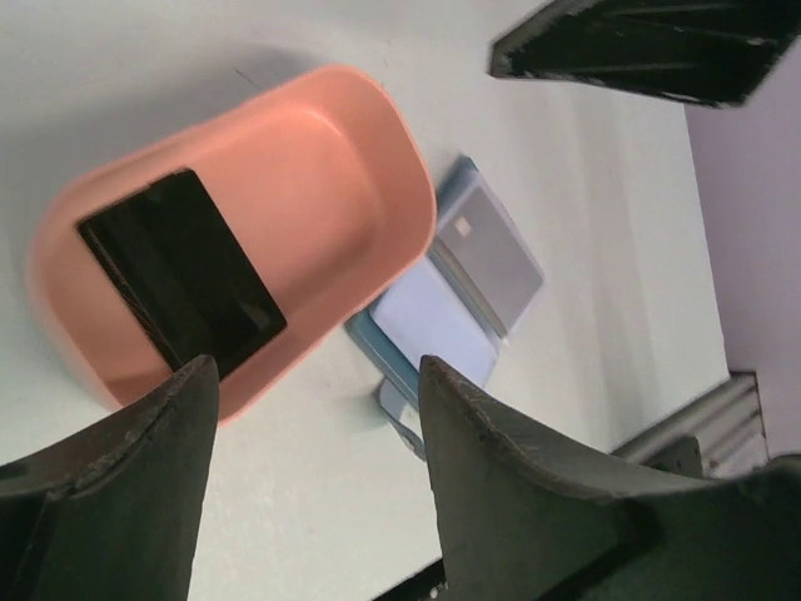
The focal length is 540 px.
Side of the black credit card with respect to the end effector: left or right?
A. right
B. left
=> B.
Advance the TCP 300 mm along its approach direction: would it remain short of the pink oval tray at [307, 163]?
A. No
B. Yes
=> A.
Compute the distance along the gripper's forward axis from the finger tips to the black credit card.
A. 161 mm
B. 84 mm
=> B.
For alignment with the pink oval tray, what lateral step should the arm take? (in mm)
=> 6 mm to the left
